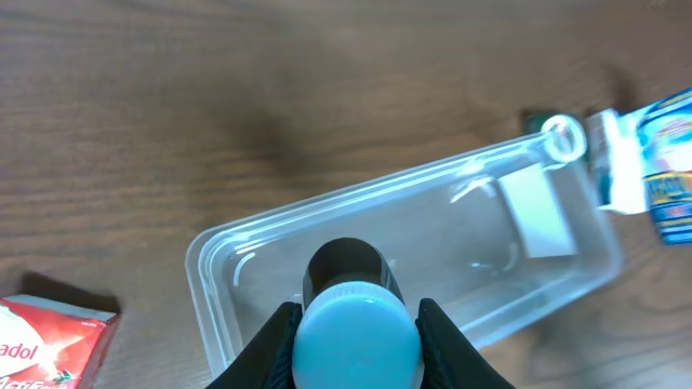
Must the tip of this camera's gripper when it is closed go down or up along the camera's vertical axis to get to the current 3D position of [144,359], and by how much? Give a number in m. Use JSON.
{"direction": "down", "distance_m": 0.094}

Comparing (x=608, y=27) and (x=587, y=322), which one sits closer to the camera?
(x=587, y=322)

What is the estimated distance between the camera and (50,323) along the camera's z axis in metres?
0.233

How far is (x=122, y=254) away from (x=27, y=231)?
6.9cm

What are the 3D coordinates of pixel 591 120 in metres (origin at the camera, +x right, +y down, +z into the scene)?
(0.298, -0.091, 0.426)

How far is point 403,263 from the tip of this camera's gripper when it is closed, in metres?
0.255

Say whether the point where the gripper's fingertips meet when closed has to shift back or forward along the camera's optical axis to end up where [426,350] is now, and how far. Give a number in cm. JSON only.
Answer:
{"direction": "back", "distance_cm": 1.8}

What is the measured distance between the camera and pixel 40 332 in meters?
0.230

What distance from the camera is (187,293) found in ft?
0.942

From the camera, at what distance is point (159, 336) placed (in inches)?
10.82

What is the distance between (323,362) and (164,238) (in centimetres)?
26.2

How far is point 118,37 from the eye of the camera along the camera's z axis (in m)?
0.320

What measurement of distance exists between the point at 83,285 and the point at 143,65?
198mm

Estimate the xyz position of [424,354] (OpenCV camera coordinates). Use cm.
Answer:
(1.7, 3.7, 8.0)

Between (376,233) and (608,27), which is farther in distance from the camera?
(608,27)

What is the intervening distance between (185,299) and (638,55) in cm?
67.7

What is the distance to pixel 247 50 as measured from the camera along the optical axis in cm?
35.2

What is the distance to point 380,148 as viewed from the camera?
14.36 inches

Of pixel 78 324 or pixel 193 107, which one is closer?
pixel 78 324

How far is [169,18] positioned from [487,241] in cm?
39.2

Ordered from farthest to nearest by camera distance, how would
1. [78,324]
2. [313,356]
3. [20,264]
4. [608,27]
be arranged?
[608,27], [20,264], [78,324], [313,356]

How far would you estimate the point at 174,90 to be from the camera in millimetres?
323

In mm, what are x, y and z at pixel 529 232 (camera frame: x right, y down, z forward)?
(201, 42, 390)

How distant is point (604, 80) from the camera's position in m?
0.485

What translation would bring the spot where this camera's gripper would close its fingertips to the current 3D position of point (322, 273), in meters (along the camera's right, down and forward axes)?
(-0.008, -0.007, 0.026)

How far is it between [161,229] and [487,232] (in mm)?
317

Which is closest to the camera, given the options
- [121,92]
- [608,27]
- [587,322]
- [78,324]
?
[78,324]
